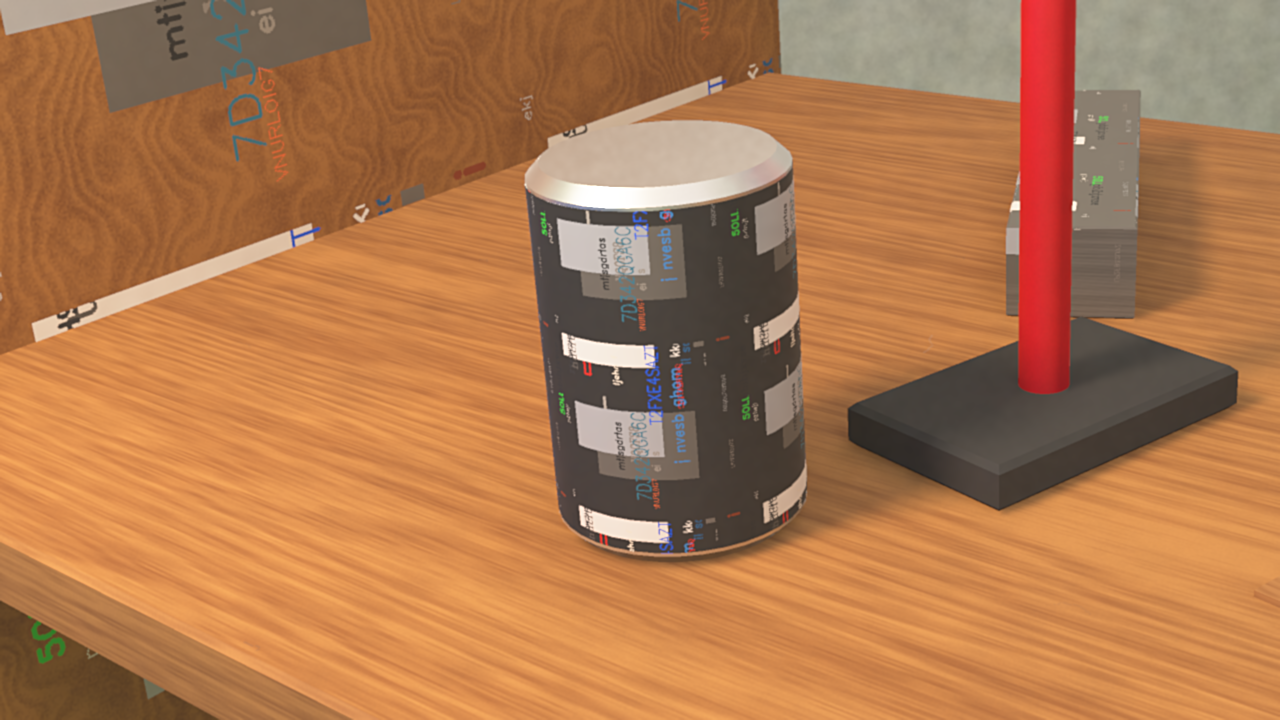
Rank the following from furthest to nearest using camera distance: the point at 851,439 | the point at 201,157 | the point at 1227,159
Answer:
the point at 1227,159, the point at 201,157, the point at 851,439

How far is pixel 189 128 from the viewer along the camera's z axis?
73.6cm

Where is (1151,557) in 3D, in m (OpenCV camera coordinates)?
(0.139, 0.054, 0.479)

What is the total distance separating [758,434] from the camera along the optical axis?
1.593 ft

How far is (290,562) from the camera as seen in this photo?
0.514 meters

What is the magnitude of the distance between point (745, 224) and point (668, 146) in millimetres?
42

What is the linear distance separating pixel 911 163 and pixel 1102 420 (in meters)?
0.331

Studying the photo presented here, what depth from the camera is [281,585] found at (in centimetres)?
50.2

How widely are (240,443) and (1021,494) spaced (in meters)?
0.260

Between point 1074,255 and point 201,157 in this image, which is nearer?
point 1074,255

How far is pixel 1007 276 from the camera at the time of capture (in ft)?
2.108

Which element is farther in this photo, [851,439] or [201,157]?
[201,157]

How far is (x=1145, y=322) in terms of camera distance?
2.079 ft

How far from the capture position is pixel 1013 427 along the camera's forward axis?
0.527m

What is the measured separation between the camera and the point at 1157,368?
55.9 centimetres

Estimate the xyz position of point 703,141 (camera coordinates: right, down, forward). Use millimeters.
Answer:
(18, -61, 492)

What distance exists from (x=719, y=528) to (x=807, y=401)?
0.370 feet
